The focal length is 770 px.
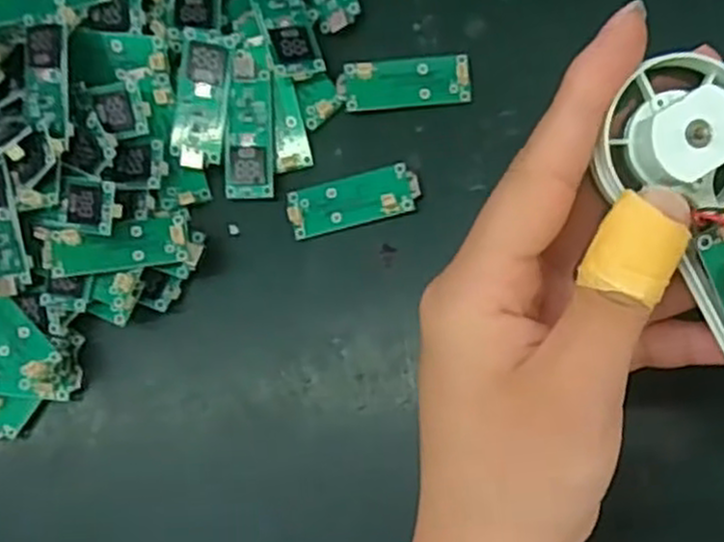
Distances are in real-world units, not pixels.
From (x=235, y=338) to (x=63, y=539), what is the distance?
102 millimetres

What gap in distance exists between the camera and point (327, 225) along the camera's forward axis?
0.31 m

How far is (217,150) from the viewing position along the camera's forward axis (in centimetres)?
32.1

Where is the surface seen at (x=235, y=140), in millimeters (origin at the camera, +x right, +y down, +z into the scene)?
(-45, -48, 320)

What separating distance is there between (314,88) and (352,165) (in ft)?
0.11

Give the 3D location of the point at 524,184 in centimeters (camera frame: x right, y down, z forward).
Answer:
(3.8, -2.0, 17.7)

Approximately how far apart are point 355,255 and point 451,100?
2.78 inches

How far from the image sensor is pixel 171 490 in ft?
1.01

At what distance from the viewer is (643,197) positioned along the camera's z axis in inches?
6.66

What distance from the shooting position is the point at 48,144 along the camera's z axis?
1.006 feet

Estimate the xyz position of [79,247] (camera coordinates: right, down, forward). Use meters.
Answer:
(-0.099, -0.006, 0.312)

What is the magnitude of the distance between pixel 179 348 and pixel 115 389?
0.03m

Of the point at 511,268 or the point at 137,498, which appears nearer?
the point at 511,268

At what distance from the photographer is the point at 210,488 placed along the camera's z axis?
304 millimetres

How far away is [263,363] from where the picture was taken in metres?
0.31

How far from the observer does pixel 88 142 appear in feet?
1.04

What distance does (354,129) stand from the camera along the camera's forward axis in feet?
1.03

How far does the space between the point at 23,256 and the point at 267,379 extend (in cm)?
9.7

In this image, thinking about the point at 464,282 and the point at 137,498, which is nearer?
the point at 464,282

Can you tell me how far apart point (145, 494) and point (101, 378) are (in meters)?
0.05

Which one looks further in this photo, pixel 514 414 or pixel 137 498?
pixel 137 498
